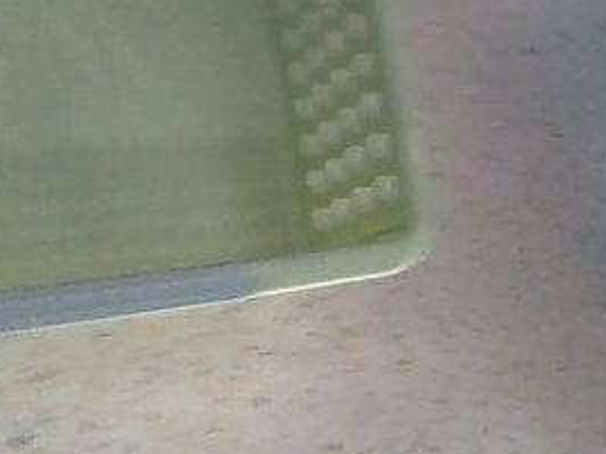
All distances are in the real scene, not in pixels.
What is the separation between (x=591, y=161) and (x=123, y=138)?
0.23 meters

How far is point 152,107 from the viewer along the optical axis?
0.35 metres

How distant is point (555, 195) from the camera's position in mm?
410

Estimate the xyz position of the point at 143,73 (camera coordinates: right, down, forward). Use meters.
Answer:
(-0.062, -0.060, 0.347)

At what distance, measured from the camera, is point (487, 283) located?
1.263 ft

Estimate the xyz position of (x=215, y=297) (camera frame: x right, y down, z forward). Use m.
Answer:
(-0.023, 0.019, 0.253)

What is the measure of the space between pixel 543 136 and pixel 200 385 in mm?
201

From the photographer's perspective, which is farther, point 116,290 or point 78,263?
point 78,263

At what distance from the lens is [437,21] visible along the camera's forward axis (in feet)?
1.33

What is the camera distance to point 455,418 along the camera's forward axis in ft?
1.20

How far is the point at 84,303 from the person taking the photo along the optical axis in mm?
239

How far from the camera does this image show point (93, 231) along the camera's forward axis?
0.33 metres

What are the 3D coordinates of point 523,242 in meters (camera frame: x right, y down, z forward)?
(0.101, 0.007, 0.397)

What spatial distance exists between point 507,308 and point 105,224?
0.573ft

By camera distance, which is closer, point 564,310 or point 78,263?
point 78,263

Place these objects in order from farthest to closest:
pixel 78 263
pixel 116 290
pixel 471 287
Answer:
1. pixel 471 287
2. pixel 78 263
3. pixel 116 290

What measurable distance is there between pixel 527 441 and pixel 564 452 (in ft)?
0.06

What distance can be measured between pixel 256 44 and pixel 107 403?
15.3 centimetres

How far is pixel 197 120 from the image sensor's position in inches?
13.84

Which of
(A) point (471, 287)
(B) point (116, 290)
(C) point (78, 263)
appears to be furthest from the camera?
(A) point (471, 287)

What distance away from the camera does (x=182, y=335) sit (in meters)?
0.33

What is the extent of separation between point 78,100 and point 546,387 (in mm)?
228

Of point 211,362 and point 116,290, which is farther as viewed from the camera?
point 211,362
